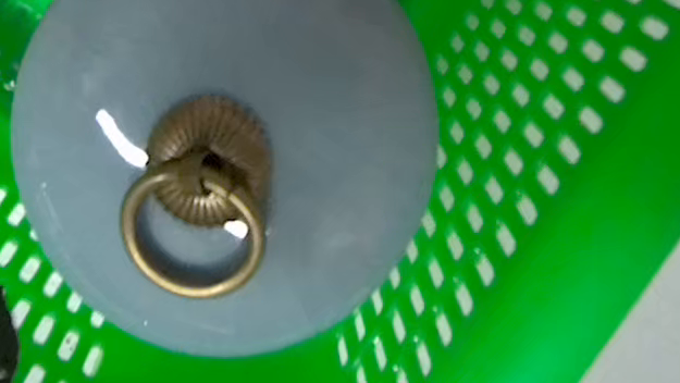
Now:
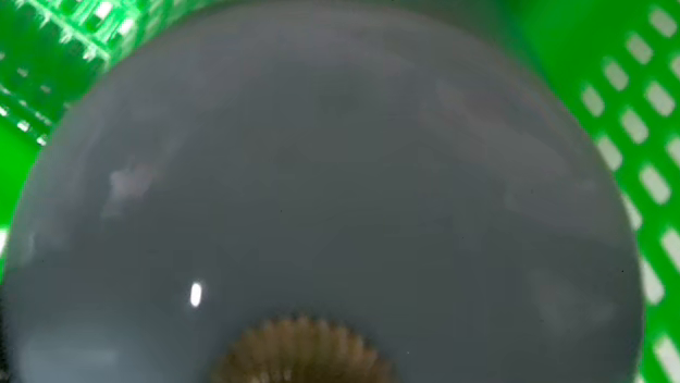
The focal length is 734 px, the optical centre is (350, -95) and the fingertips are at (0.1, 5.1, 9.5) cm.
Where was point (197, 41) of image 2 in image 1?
out of view
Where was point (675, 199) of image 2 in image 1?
[484, 113]
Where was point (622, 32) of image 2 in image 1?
out of view
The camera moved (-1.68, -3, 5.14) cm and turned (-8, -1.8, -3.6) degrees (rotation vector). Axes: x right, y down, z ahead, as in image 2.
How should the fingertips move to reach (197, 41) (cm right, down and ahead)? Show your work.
Match in image 1: out of view, so can't triangulate
Estimated depth ≈ 7.7 cm
Right of the camera = (x - centre x) · depth / focal length = (197 - 350) · 7.7 / 734 = -1.6 cm
Down from the camera = (y - centre y) · depth / focal length = (41 - (-95)) · 7.7 / 734 = 1.4 cm
From the fingertips = (right, down, depth) - fingertips = (-1.6, 1.4, 7.7) - (0.1, 5.1, 9.5) = (-1.7, -3.7, -1.8) cm
Between the fingers? no
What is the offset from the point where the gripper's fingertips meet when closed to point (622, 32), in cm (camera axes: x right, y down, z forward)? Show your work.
Match in image 1: out of view, so can't triangulate
Estimated depth ≈ 16.1 cm
Right of the camera ≈ 6.0 cm
Down from the camera ≈ 2.6 cm
From the fingertips = (right, down, depth) - fingertips = (6.0, 2.6, 16.1) - (0.1, 5.1, 9.5) = (5.9, -2.5, 6.6) cm
Between the fingers? no
